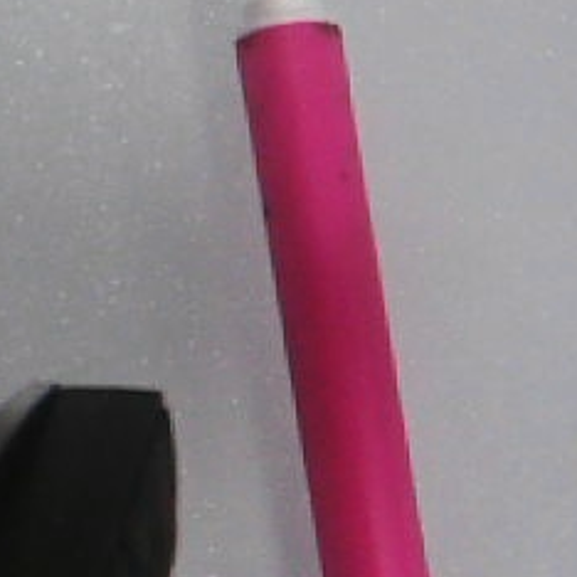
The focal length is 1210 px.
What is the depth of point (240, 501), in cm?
18.1
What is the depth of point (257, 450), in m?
0.181
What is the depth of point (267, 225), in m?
0.175
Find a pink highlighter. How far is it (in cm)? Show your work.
Position in the image: (292, 45)
Endpoints: (301, 433), (403, 416)
Apparent span = sqrt((403 - 301)**2 + (433 - 416)**2) = 103 px
True span ~ 1.5 cm
Distance from the camera = focal length * true span / apparent span = 1210 * 1.5 / 103 = 17.6 cm
